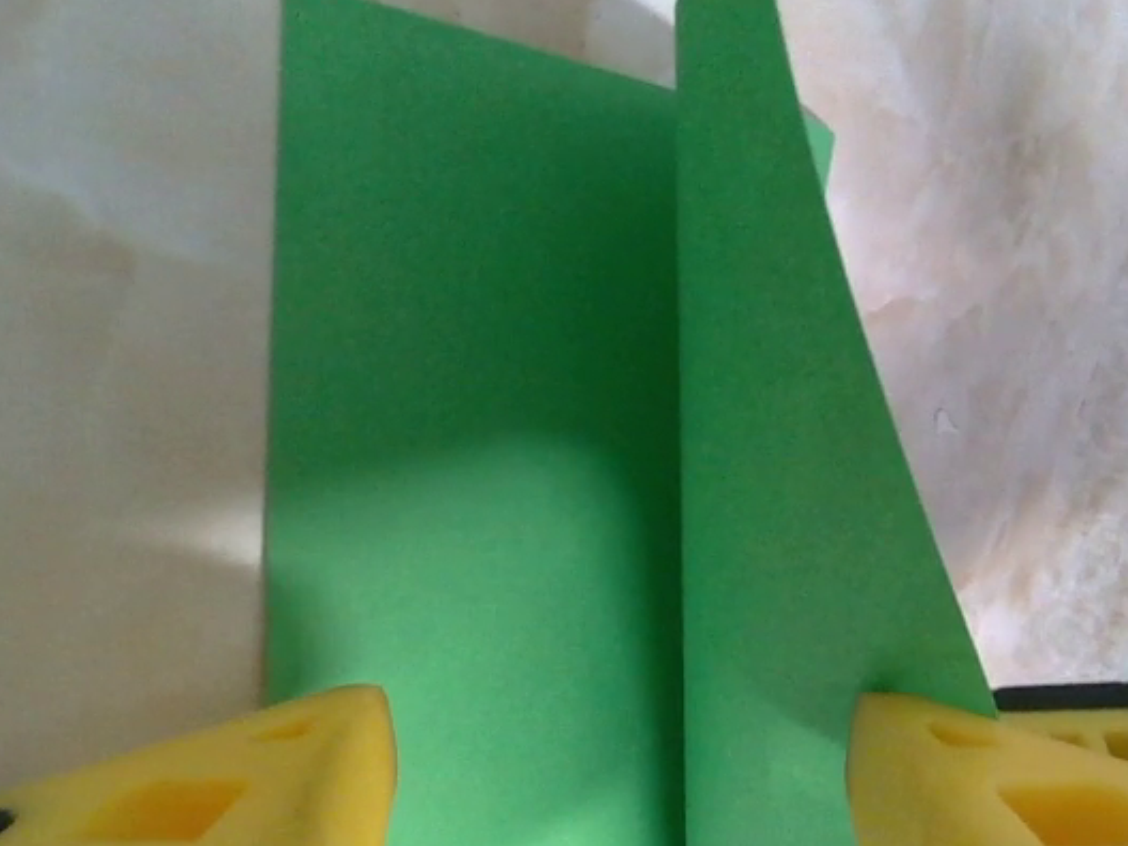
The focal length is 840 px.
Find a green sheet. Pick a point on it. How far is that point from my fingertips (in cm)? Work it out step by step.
Where the fingertips would meet: at (621, 732), depth ~ 9.4 cm
Green sheet: at (496, 381), depth ~ 10.8 cm
Ahead = object depth - fingertip depth = 10.8 - 9.4 = 1.4 cm
Right of the fingertips ~ -1.6 cm
Down from the fingertips ~ -4.0 cm
Total distance = sqrt(ahead**2 + right**2 + down**2) = sqrt(1.4**2 + (-1.6)**2 + (-4.0)**2) = 4.5 cm
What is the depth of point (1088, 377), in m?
0.289
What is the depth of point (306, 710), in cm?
8.5
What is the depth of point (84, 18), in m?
0.069
